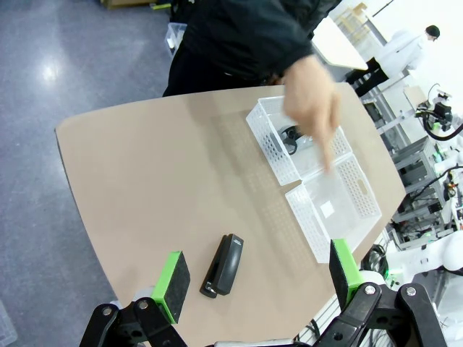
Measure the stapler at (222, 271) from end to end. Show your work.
Actual size ≈ 12.3 cm
Edges: (211, 298), (238, 236)
Size in pixels = √((238 − 211)² + (298 − 236)²) = 68 px
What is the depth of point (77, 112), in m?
1.30
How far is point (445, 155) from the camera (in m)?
2.11
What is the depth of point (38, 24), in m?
1.30
